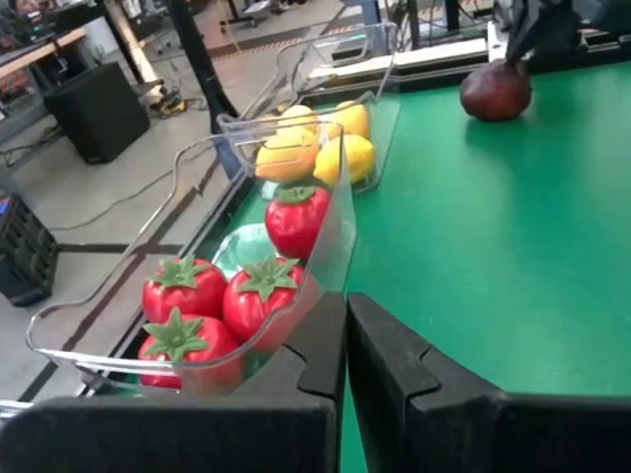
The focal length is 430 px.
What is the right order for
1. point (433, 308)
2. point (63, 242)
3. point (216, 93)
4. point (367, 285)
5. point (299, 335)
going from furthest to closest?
point (216, 93) > point (63, 242) > point (367, 285) > point (433, 308) > point (299, 335)

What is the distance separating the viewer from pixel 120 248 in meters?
2.238

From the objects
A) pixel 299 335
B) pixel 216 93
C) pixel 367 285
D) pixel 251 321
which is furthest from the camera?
pixel 216 93

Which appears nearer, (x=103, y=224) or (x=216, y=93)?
(x=103, y=224)

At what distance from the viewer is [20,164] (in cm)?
345.4

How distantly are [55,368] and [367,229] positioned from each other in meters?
1.738

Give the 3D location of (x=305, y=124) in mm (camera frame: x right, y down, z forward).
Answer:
(-11, -120, 457)

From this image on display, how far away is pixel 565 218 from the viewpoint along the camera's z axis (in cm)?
35.5

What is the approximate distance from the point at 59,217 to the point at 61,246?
0.407 metres

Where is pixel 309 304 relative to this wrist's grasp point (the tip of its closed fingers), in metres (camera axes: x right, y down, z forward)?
(-0.013, 0.028, 0.194)

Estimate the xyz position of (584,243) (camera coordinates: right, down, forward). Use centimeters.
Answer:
(20.8, 0.6, 33.0)

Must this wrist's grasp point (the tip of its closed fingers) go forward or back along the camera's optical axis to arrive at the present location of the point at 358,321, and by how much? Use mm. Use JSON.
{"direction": "back", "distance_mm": 23}

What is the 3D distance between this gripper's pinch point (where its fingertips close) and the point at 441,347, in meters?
0.209

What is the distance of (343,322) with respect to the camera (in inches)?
3.37

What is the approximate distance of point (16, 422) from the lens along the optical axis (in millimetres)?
34

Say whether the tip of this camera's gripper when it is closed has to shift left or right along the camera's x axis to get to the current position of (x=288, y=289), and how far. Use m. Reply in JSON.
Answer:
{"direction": "left", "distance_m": 0.027}

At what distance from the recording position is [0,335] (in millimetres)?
1931

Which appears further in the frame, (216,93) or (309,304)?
(216,93)

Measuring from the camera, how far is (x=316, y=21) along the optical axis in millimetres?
4536

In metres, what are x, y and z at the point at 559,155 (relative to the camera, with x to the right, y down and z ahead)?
(0.240, -0.080, 0.420)

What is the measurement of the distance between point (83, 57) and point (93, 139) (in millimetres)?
814

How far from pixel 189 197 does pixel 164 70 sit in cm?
289.1

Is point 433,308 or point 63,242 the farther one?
point 63,242

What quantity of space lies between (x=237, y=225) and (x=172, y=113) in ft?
11.935

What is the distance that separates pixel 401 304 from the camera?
13.16 inches

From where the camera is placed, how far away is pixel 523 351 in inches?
10.87

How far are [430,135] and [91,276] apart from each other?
2.059 metres
